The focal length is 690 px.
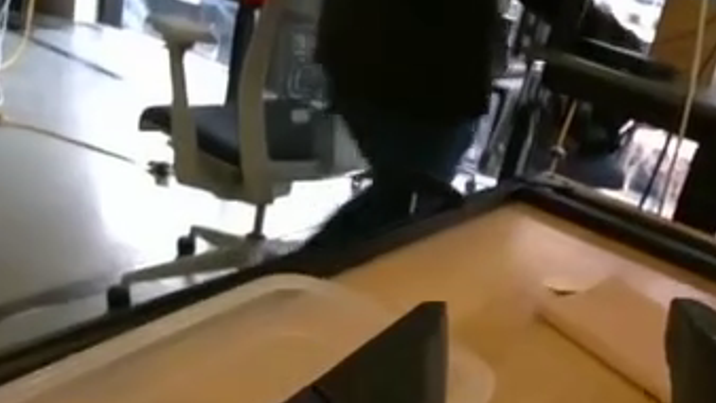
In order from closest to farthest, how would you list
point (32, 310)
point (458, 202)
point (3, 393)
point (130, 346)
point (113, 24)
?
point (3, 393)
point (130, 346)
point (458, 202)
point (32, 310)
point (113, 24)

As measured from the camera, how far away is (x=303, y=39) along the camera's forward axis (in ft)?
5.46

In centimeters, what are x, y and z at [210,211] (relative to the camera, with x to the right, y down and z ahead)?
(-52.3, 3.7, 265.2)

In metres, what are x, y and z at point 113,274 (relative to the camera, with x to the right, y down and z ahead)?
(-0.701, 0.216, 2.159)

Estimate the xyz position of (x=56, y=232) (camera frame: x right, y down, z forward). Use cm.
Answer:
(-92.8, 9.9, 234.3)

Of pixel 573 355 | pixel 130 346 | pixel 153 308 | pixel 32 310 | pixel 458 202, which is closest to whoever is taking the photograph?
pixel 130 346

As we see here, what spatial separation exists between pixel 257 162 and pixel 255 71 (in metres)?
0.21

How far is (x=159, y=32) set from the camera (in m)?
1.69

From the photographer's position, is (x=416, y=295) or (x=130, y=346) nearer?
(x=130, y=346)

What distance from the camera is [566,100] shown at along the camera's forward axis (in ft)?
3.72

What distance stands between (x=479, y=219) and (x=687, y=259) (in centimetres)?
23.2

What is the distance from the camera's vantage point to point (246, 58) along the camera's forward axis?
1.61 meters

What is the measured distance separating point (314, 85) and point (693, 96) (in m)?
0.99

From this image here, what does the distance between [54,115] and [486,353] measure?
320.3 cm

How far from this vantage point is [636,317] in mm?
549

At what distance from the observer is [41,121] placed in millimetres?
3184

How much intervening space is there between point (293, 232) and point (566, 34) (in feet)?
4.19

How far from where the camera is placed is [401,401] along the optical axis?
7.5 centimetres

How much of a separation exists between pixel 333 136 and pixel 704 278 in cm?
122.8

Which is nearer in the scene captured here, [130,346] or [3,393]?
[3,393]

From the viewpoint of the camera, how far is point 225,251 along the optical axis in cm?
214.4

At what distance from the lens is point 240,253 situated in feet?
6.88

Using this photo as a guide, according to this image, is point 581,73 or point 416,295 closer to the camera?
point 416,295
